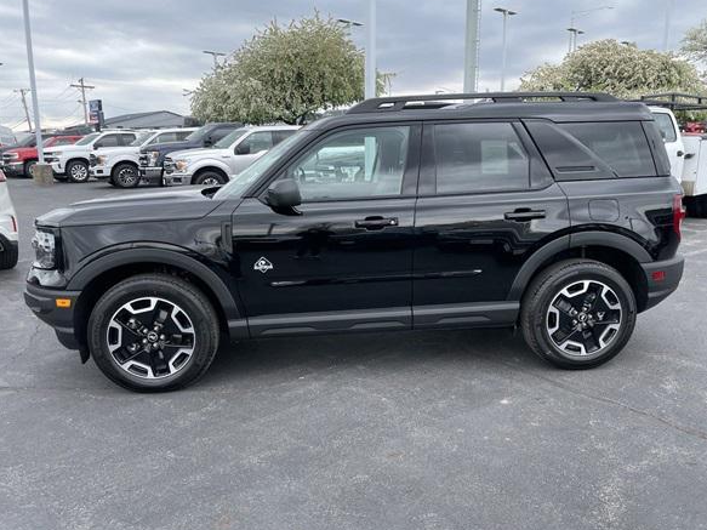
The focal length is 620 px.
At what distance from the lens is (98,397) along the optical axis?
4.12m

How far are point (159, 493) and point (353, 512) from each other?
3.12 ft

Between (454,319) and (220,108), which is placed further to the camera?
(220,108)

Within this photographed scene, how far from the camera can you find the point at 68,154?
73.2 feet

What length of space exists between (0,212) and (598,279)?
20.8 ft

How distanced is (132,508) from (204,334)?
1386mm

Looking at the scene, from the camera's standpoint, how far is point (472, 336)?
5201 mm

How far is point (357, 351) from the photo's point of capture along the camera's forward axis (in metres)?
4.88

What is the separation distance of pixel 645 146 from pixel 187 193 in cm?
333

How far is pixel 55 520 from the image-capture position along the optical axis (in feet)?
9.16

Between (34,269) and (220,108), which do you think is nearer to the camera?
(34,269)

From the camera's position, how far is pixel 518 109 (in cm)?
434

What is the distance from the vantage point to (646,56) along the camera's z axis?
23.8 m

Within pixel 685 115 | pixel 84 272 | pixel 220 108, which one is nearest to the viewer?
pixel 84 272

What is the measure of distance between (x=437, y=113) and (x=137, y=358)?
2584 millimetres

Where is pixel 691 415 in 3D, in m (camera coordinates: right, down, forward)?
(2.02, 0.90, 3.67)

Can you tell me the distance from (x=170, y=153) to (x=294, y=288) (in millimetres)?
13835

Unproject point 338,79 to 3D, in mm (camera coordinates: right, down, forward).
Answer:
(-599, -7734, 26087)

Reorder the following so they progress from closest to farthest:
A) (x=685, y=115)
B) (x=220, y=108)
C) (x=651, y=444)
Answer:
(x=651, y=444)
(x=685, y=115)
(x=220, y=108)

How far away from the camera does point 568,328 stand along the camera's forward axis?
14.3 feet

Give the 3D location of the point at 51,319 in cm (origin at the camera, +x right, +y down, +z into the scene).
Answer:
(-192, 35, 401)

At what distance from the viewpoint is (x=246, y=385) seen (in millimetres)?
4269
